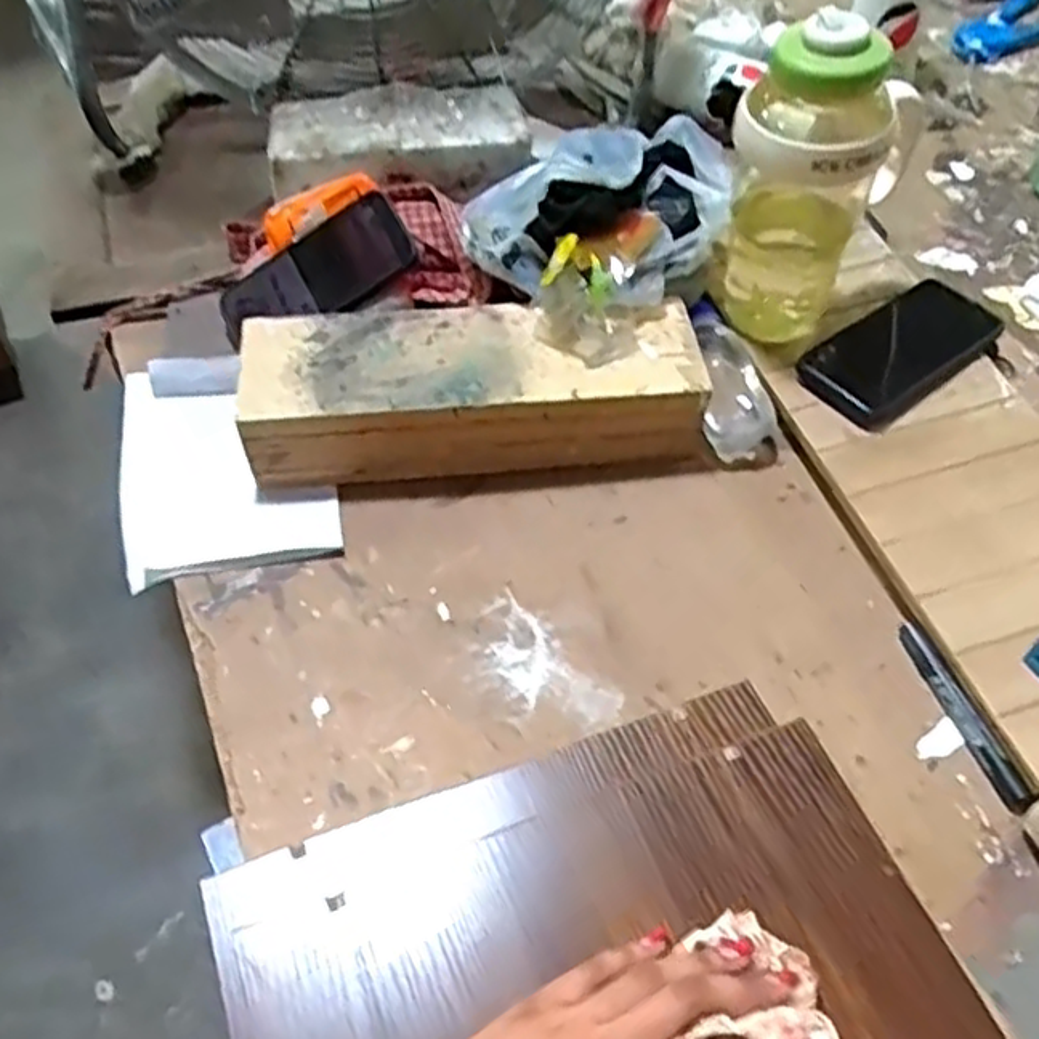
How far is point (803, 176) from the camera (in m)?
0.671
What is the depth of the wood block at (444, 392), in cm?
73.4
